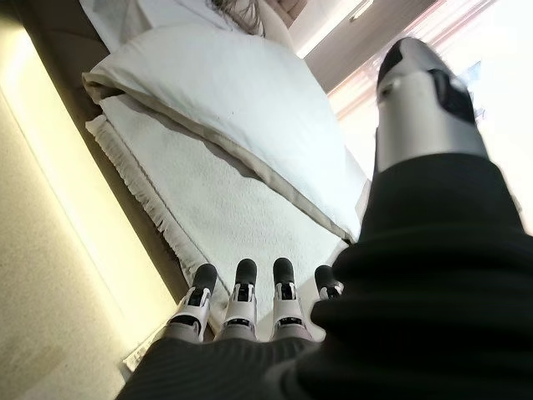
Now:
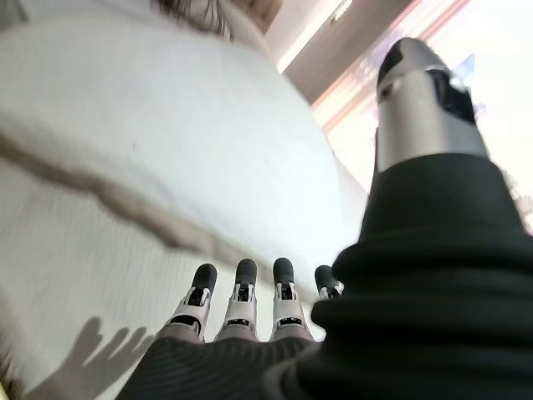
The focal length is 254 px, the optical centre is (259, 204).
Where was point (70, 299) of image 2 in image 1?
[196, 193]
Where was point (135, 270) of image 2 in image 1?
[227, 184]
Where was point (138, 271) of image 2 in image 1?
[229, 184]
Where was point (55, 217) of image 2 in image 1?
[184, 149]
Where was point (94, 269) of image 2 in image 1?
[206, 180]
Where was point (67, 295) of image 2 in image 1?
[194, 191]
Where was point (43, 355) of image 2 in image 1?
[186, 217]
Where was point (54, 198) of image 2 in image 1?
[182, 139]
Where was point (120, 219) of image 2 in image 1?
[218, 155]
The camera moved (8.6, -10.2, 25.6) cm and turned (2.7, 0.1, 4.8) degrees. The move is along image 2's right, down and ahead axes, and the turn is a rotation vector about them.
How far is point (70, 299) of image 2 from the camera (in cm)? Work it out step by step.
Match in image 1: (196, 193)
Lens distortion: small
With the camera's turn undone = (196, 193) rotated by (-2.7, -0.1, -4.8) degrees = (195, 210)
Shift in x = 195 - 70 = 125 px
Pixels from centre = 195 - 259 = -64 px
Depth = (focal length × move right - pixels from centre × move ahead) / shift = (254 × 8.6 - (-64) × 25.6) / 125 = (2184.4 - (-1638.4)) / 125 = 3822.8 / 125 = 30.6 cm
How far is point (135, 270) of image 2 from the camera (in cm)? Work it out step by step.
Match in image 1: (227, 184)
Lens distortion: small
With the camera's turn undone = (227, 184) rotated by (-2.7, -0.1, -4.8) degrees = (226, 199)
Shift in x = 226 - 135 = 91 px
Pixels from centre = 226 - 259 = -33 px
Depth = (focal length × move right - pixels from centre × move ahead) / shift = (254 × 8.6 - (-33) × 25.6) / 91 = (2184.4 - (-844.8)) / 91 = 3029.2 / 91 = 33.3 cm
